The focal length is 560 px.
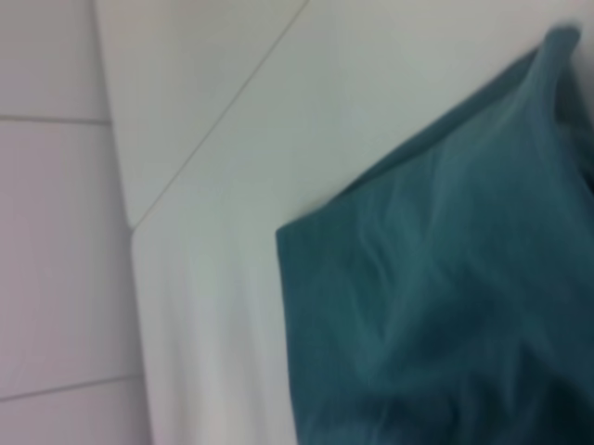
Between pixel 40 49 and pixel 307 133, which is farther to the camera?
pixel 40 49

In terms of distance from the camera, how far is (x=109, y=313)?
0.876m

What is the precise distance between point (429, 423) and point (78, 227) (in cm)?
72.8

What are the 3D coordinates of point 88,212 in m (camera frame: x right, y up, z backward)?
(-0.341, 0.020, -0.904)

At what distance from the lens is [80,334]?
84.7cm

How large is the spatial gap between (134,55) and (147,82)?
2.90 inches

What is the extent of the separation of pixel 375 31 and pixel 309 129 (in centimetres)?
9.8

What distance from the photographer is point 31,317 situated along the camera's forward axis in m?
0.821

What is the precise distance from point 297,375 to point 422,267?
0.161 meters

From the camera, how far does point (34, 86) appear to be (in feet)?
3.009

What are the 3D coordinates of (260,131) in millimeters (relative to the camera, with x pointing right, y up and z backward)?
(-38, 86, -513)

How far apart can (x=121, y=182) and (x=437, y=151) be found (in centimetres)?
74.0

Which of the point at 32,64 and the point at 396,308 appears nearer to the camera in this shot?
the point at 396,308

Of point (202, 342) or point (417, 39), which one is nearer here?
point (417, 39)

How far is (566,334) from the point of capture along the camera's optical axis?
23.7cm

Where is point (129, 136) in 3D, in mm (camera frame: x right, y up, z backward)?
(-266, 137, -870)

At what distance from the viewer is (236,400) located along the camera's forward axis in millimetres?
577

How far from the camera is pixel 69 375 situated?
0.823 meters

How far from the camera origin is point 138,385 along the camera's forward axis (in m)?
0.868

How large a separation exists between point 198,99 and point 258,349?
11.31 inches

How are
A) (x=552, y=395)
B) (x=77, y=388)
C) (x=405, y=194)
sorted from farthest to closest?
(x=77, y=388), (x=405, y=194), (x=552, y=395)

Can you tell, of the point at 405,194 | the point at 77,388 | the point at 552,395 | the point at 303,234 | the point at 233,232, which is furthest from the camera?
the point at 77,388

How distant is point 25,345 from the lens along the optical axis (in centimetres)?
80.7
